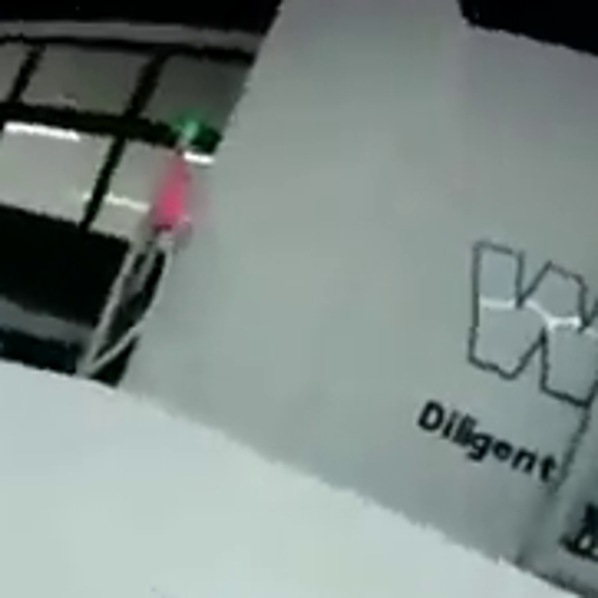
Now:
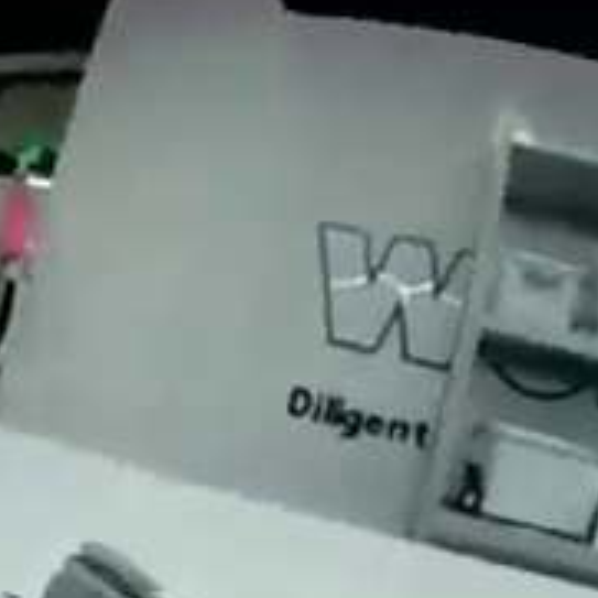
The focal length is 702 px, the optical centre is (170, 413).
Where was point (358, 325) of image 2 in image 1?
[501, 348]
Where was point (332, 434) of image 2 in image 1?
[459, 453]
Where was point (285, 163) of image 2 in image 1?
[450, 174]
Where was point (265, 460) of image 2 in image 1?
[391, 469]
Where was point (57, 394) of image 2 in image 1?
[195, 372]
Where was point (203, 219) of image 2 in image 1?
[361, 218]
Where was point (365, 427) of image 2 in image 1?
[492, 452]
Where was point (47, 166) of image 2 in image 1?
[208, 144]
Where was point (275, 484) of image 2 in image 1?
[396, 494]
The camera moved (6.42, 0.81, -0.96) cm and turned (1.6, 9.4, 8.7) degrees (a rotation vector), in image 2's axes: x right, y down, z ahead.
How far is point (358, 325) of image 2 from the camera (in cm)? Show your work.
Match in image 1: (501, 348)
Lens distortion: too large to triangulate
Depth ≈ 250.3 cm
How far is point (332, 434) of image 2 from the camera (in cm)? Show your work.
Match in image 1: (459, 453)
Lens distortion: too large to triangulate
Depth ≈ 251.0 cm
